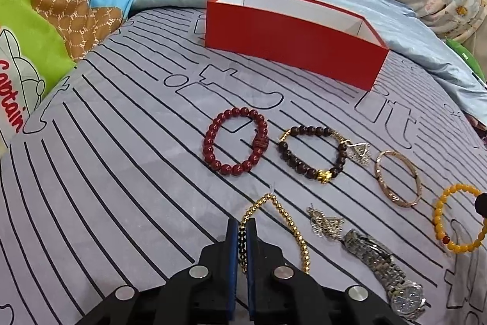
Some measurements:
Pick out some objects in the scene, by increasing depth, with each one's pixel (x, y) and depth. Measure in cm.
- silver wristwatch: [406, 298], 11.2 cm
- dark brown bead bracelet: [324, 176], 17.3 cm
- gold bangle: [388, 191], 17.6 cm
- dark red bead bracelet: [260, 143], 18.4 cm

